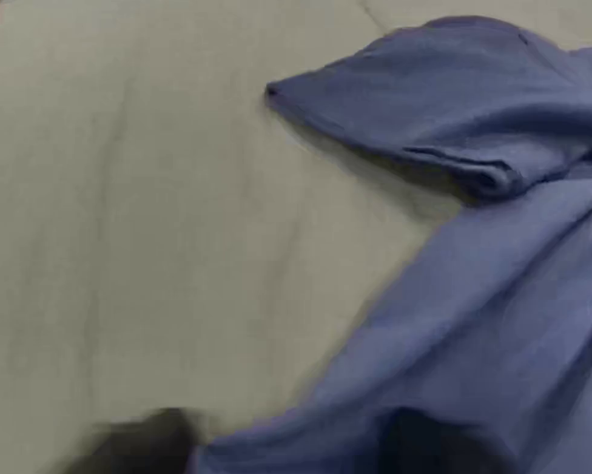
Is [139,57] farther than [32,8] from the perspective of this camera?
No

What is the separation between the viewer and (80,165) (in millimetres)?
205

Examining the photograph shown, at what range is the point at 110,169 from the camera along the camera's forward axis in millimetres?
198

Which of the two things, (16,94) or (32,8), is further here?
(32,8)

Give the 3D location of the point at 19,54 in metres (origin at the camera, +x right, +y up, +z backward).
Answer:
(-0.421, 0.294, -0.372)

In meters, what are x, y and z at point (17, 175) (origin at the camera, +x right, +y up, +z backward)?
(-0.217, 0.053, -0.211)

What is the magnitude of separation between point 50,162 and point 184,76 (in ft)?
0.41

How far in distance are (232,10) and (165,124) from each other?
0.668 ft

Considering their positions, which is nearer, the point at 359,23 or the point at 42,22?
the point at 359,23

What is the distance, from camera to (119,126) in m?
0.22

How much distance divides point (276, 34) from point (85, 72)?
19.5cm

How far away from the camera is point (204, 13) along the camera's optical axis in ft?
1.07

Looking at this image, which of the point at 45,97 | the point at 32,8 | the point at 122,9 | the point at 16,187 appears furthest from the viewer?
the point at 32,8

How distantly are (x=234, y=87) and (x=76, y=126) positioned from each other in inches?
5.17

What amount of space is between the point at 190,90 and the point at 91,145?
8.2 cm

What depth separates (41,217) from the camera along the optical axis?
18.5cm

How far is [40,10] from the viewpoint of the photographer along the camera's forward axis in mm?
518

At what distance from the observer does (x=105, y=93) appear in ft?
0.82

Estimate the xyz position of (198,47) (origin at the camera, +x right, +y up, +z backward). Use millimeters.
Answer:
(-87, 173, -276)

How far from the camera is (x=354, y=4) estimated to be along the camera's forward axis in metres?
0.32

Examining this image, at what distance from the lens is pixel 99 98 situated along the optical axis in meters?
0.25

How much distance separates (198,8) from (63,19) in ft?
1.01

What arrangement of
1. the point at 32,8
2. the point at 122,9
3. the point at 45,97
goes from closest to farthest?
1. the point at 45,97
2. the point at 122,9
3. the point at 32,8
